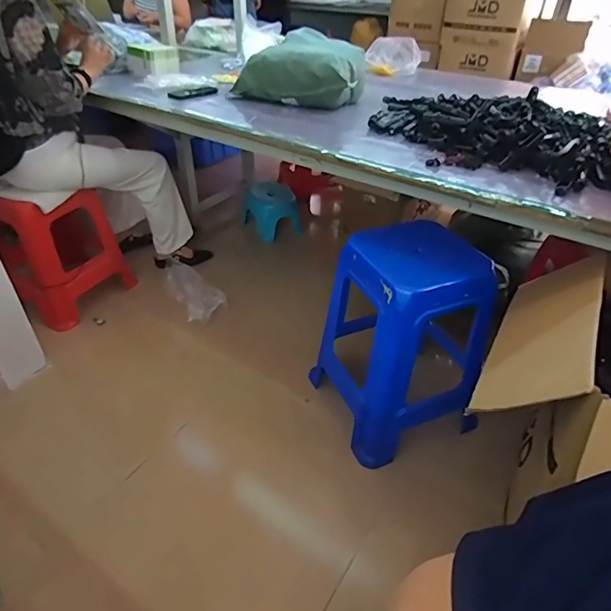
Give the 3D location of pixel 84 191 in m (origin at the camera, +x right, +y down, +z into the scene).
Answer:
(-0.722, -0.373, 1.486)

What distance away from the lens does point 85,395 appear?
1.627 meters

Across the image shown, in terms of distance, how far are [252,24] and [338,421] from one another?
1.607 metres

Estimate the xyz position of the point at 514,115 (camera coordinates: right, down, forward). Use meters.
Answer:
(0.560, -0.510, 1.213)

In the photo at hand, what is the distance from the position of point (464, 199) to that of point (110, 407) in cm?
141.7

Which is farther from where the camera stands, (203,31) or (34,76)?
(203,31)

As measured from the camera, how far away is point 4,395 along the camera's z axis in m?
1.374

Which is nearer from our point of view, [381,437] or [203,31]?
[381,437]

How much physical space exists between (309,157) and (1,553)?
3.824 feet

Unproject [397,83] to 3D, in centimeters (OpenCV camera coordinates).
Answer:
(35.2, -85.5, 174.0)

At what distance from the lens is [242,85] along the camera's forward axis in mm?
1407

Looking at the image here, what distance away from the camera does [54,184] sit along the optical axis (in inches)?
56.17

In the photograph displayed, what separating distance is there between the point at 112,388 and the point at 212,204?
36.64 inches

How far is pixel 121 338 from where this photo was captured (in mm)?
1706

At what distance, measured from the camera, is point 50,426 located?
58.81 inches

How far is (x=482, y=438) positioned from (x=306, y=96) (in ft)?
3.624

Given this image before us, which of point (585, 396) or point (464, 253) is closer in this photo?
point (585, 396)

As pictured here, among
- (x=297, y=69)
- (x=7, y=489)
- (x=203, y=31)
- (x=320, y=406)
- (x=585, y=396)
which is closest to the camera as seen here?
(x=585, y=396)

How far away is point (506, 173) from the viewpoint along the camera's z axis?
103.5 cm

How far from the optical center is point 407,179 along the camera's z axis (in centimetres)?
103.6

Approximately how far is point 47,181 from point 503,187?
4.323ft

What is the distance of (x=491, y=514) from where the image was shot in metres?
1.252

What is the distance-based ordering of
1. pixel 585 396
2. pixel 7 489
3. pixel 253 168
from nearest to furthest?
pixel 585 396 < pixel 7 489 < pixel 253 168
